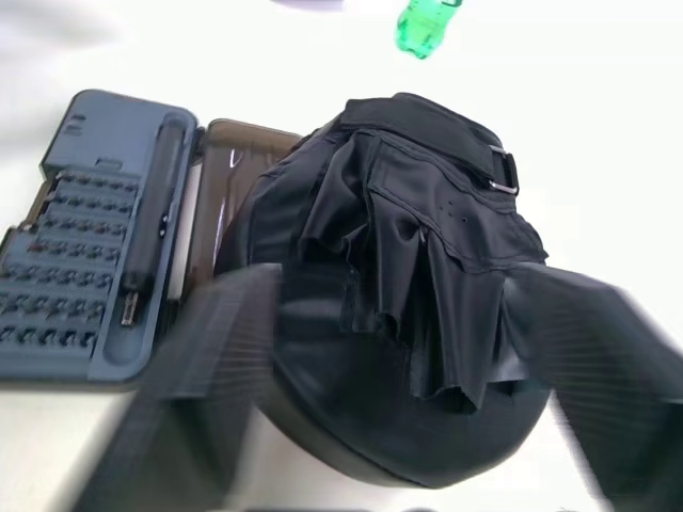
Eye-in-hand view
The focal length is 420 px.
Input: So how far away from us is the surface at <83, 216> in this picture? Measure in centimetres. Number only.
Output: 23.4
Input: Camera distance of the surface at <409, 383>? Measure in centimetres. Number only.
Output: 15.5
Input: How far does the camera sit from the surface at <657, 416>? Measure in centimetres. Number only.
Output: 6.1
Input: How far does the camera sit from the surface at <438, 371>? Measure in centimetres. Number only.
Output: 14.8
Input: Find the depth of the surface at <216, 342>. Measure in centimetres. Number only.
Output: 6.6
Input: Which is the more faraway one, the surface at <194, 216> or the surface at <601, 384>?
Output: surface at <194, 216>
